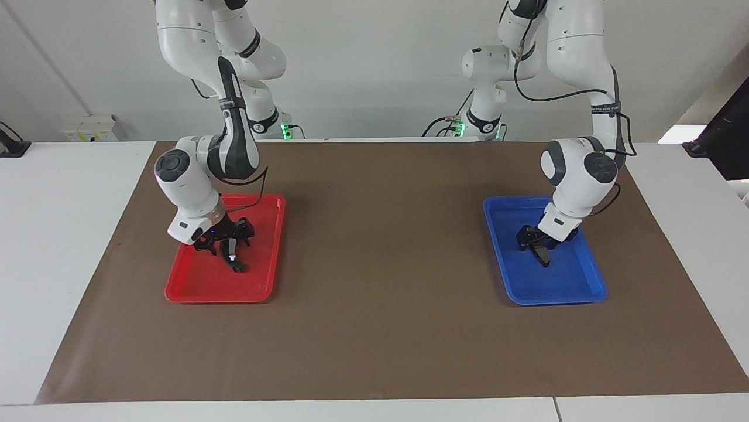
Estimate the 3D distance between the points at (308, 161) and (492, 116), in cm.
66.8
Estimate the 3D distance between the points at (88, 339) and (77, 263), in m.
0.23
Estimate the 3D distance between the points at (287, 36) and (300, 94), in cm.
30.3
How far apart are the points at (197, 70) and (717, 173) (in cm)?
159.4
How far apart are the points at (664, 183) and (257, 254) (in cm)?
129.8
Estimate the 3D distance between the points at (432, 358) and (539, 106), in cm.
159.7
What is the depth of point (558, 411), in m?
0.78
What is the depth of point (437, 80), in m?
1.77
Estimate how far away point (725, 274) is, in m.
0.99
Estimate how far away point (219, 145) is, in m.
0.77
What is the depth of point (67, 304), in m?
0.89
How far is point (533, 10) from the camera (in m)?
0.81
